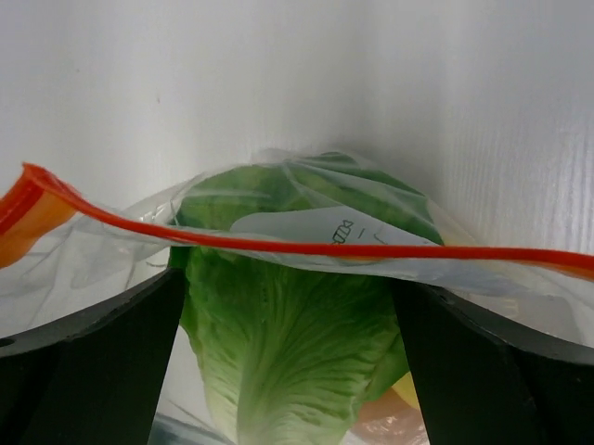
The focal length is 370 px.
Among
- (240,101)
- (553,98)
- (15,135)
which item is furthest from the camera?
(15,135)

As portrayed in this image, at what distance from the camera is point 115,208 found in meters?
0.300

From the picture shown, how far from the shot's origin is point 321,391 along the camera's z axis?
13.8 centimetres

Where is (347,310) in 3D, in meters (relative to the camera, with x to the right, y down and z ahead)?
(0.019, 0.032, 0.139)

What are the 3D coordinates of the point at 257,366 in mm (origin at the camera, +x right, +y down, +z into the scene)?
(-15, 54, 138)

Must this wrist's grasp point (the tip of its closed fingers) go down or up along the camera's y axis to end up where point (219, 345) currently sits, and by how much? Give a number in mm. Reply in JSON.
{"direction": "down", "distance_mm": 27}

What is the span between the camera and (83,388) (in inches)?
3.04

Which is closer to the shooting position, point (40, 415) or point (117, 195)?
point (40, 415)

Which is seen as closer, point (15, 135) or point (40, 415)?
point (40, 415)

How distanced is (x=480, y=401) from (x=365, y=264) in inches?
2.04

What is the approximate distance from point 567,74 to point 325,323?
15.9 cm

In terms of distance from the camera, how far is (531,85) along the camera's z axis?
17.2 centimetres

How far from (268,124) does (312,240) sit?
128 mm

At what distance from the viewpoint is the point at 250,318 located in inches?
5.43

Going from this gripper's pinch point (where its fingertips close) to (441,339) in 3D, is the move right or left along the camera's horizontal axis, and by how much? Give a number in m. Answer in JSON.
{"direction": "right", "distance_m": 0.045}

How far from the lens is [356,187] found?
15.3 centimetres

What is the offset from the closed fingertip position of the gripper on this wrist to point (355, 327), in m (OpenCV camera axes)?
(0.026, 0.019, -0.010)

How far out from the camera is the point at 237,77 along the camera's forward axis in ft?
0.773

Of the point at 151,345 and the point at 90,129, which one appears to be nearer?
the point at 151,345

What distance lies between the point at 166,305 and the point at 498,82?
183 mm

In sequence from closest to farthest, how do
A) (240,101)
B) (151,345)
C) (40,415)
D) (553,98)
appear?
(40,415) < (151,345) < (553,98) < (240,101)

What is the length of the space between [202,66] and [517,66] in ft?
0.614

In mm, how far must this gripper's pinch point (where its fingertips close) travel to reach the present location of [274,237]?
26

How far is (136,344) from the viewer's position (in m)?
0.103

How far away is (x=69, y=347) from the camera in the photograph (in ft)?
0.238

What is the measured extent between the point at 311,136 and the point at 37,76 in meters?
0.264

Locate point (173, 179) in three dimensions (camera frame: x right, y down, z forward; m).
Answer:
(-0.093, -0.035, 0.273)
